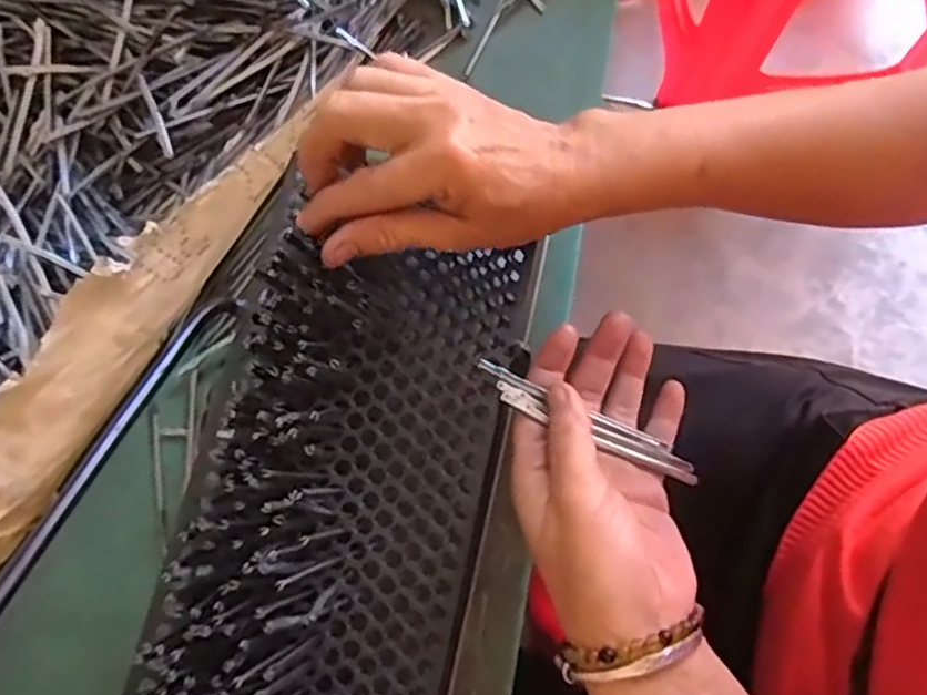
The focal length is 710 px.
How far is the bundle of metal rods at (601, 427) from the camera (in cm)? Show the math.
Opposite edges: (481, 372), (696, 473)
Real size ≈ 11.4 cm
Apparent size = √((696 - 481)² + (473 - 372)²) = 238 px
Distance = focal length × real size / apparent size = 710 × 11.4 / 238 = 34.0 cm
